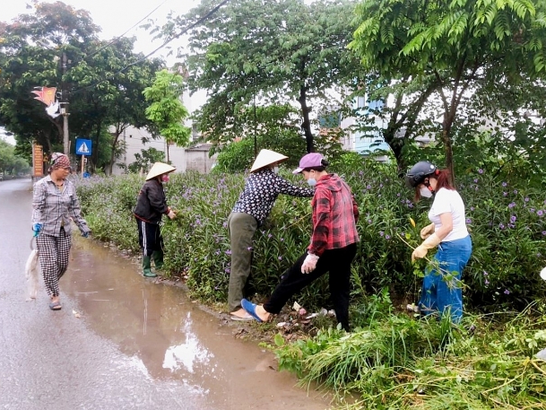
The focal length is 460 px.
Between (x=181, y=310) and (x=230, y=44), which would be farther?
(x=230, y=44)

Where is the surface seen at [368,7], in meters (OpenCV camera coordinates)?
(1.00, -2.07, 4.80)

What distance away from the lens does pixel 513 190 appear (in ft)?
17.0

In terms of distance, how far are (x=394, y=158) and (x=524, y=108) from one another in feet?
7.13

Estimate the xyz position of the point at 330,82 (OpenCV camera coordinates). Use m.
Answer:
(1.14, -2.43, 9.15)

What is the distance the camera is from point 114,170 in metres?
37.2

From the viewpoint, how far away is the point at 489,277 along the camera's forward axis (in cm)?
409

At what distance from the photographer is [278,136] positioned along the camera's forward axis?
10470 millimetres

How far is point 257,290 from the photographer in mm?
4835

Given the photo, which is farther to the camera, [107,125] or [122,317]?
[107,125]

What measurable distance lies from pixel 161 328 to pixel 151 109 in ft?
50.2

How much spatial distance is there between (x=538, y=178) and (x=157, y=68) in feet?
76.4

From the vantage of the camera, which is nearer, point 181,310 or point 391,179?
point 181,310

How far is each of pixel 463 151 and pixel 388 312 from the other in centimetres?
364

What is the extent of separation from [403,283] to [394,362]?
1.54m

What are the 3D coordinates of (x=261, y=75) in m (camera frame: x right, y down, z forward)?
(-0.23, -2.56, 9.14)

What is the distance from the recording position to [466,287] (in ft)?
13.2

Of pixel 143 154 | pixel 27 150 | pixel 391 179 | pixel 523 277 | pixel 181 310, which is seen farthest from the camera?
pixel 27 150

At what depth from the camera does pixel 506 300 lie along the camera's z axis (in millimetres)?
4285

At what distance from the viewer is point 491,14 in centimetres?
382

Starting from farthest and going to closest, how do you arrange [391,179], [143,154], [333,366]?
1. [143,154]
2. [391,179]
3. [333,366]

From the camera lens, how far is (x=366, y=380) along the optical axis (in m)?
2.96

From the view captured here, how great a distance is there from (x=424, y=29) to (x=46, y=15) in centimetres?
2397
